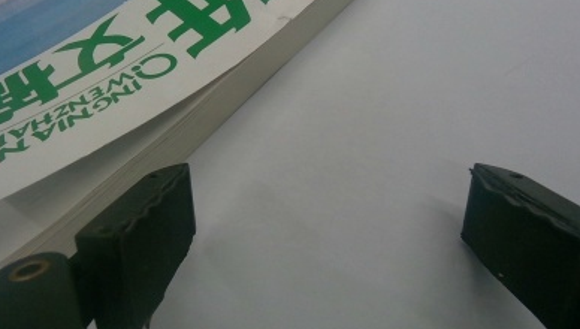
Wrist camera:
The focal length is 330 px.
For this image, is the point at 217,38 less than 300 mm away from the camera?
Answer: yes
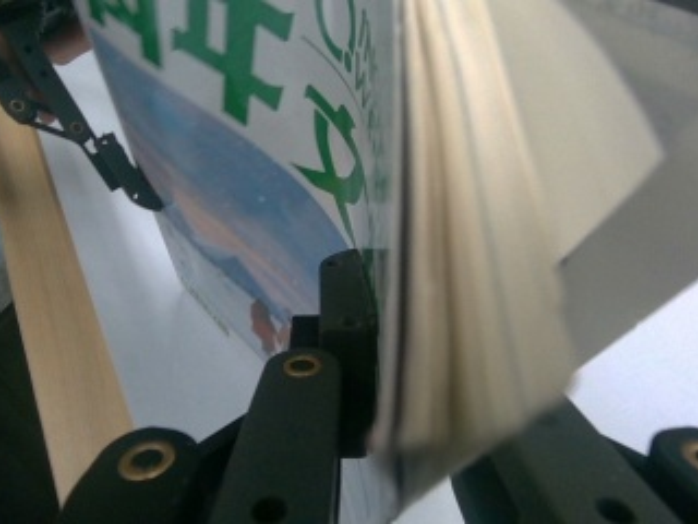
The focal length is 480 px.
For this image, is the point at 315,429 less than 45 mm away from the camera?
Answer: no
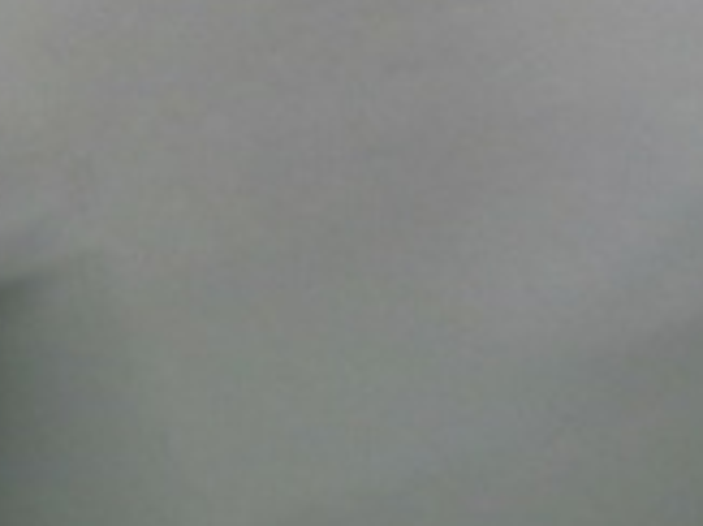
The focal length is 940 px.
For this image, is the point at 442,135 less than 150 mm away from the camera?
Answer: yes
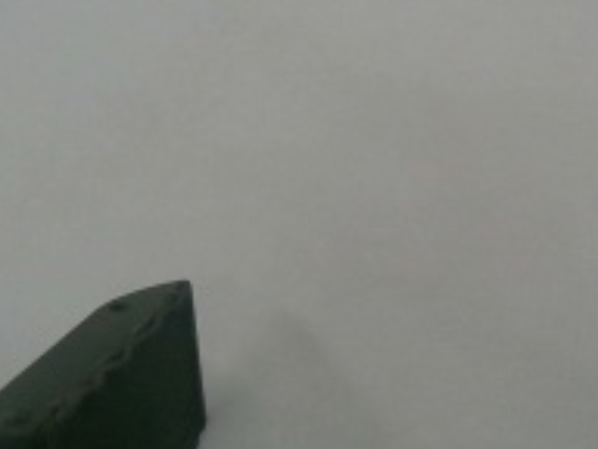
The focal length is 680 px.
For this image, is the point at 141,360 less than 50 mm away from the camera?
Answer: no
